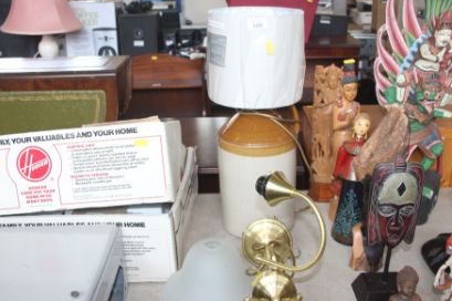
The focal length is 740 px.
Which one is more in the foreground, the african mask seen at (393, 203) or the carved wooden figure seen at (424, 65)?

african mask

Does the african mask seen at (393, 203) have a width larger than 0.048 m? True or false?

true

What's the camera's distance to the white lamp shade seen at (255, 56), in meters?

1.78

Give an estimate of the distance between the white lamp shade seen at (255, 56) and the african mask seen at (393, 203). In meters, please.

0.48

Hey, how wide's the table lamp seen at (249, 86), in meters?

0.21

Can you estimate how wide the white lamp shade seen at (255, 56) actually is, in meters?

0.25

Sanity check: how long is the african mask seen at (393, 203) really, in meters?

0.18

